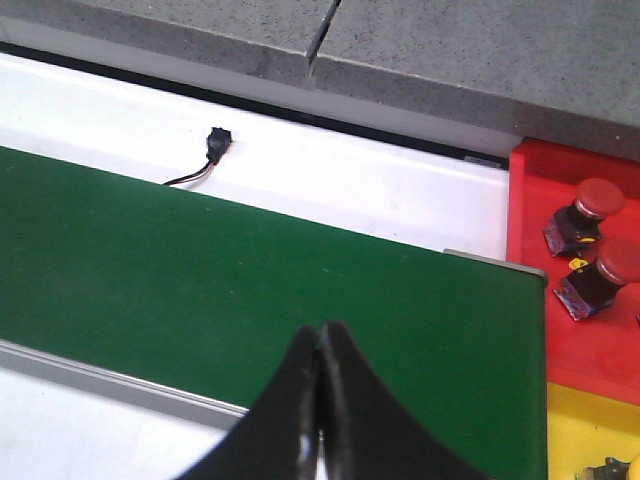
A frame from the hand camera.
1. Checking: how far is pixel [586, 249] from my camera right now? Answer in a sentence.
From the lens, pixel [586, 249] is about 431 millimetres away.
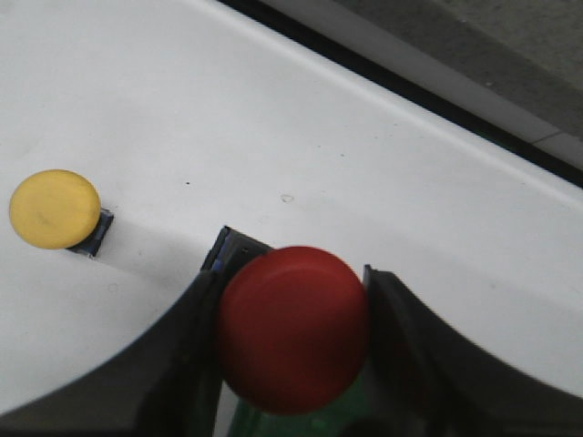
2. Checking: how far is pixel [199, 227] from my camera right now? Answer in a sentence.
From the lens, pixel [199, 227] is about 299 millimetres away.
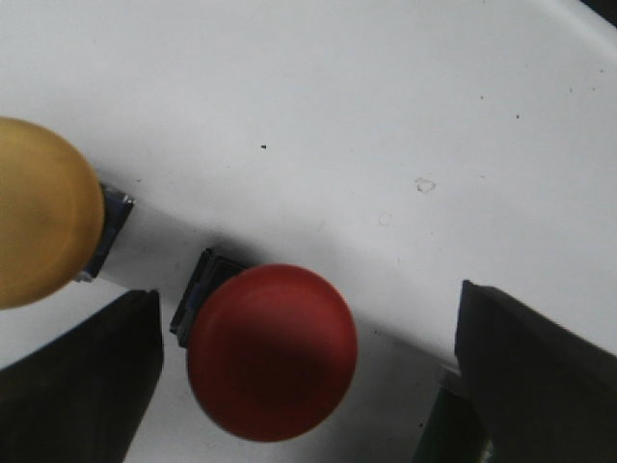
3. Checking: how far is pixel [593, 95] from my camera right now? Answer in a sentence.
From the lens, pixel [593, 95] is about 231 millimetres away.
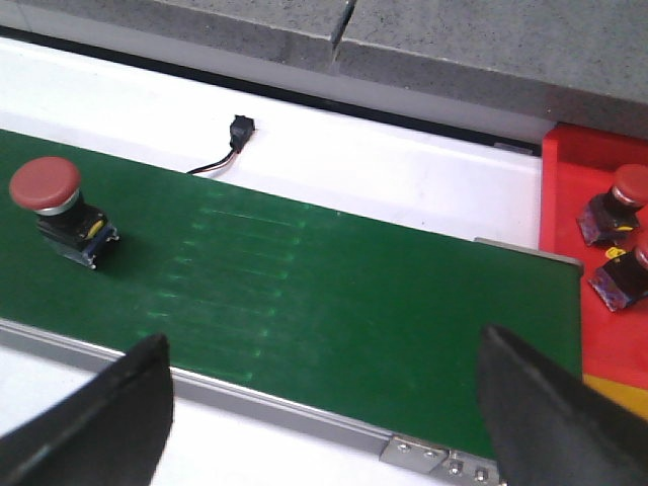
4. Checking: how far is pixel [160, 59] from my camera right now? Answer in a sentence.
From the lens, pixel [160, 59] is about 556 millimetres away.
